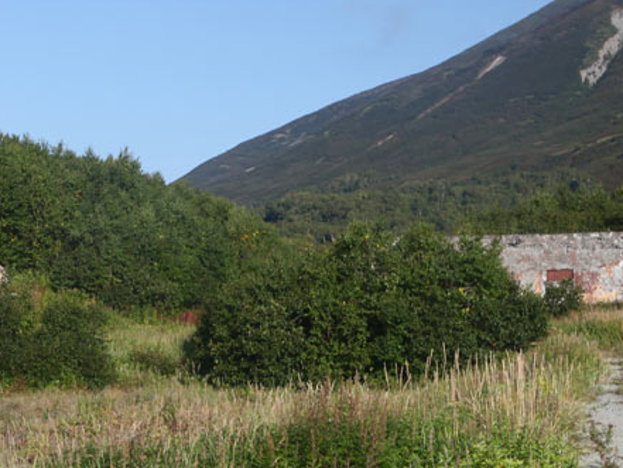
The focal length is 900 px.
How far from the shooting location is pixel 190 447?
7.24m

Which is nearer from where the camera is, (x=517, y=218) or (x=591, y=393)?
(x=591, y=393)

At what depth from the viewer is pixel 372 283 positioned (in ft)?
53.3

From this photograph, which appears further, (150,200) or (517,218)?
(517,218)

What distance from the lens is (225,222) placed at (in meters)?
40.8

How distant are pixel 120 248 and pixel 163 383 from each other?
638 inches

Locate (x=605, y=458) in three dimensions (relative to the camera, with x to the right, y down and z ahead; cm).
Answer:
(281, 216, 852)

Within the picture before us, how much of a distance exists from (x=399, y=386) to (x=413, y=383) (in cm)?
76

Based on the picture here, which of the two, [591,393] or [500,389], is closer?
[500,389]

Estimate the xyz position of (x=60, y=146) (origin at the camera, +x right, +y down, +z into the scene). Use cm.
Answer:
(-1149, -396, 4100)

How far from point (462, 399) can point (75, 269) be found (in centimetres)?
2401

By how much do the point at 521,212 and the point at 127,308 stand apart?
2962 cm

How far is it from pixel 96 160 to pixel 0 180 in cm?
867

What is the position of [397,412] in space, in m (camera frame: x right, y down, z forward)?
(0.79, 1.63, 8.10)

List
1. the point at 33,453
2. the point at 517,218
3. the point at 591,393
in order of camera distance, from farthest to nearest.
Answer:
the point at 517,218 > the point at 591,393 > the point at 33,453

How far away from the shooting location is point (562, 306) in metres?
30.5

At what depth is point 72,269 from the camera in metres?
30.8

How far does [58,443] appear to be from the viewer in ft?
27.3

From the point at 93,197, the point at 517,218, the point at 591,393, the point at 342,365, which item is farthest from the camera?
the point at 517,218

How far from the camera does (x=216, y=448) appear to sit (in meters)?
6.94

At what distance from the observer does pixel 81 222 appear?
33.0 metres

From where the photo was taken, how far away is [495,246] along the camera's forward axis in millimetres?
17665

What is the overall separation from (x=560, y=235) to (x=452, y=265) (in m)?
19.2
